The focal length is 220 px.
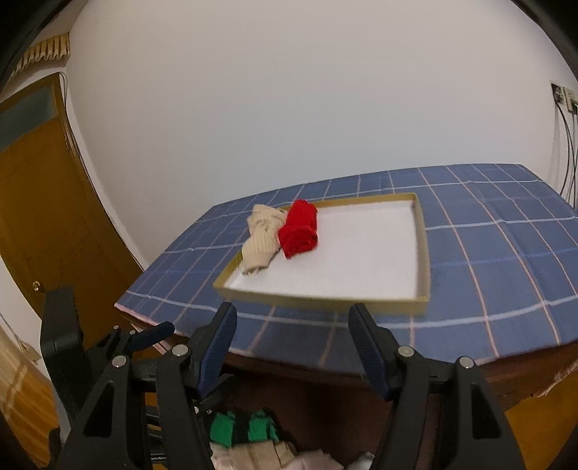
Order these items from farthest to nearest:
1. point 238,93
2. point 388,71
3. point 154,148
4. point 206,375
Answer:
point 154,148 > point 238,93 > point 388,71 > point 206,375

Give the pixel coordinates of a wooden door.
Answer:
(40, 203)

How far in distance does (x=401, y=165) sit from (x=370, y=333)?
58.4cm

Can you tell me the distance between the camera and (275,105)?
1.756 feet

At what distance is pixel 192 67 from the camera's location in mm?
503

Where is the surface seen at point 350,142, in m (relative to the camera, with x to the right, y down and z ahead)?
(0.160, -0.284, 0.540)

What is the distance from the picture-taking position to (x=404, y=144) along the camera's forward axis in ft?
1.609

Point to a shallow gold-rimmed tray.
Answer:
(325, 298)

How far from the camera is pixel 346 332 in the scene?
22.0cm

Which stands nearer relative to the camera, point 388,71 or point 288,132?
point 388,71

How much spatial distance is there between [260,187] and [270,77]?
1.170 feet

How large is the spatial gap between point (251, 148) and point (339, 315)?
58.0 cm

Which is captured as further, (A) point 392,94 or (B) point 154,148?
(B) point 154,148

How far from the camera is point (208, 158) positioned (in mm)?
703

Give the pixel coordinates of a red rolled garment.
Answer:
(300, 229)

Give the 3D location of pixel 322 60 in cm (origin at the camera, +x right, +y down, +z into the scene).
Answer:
(7.9, -48.1, 42.1)

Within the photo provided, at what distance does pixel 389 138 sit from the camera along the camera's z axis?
1.625ft

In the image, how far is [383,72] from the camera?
1.287ft

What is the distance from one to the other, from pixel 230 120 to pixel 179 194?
0.411 meters

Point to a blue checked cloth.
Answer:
[506,253]

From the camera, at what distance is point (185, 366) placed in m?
0.062
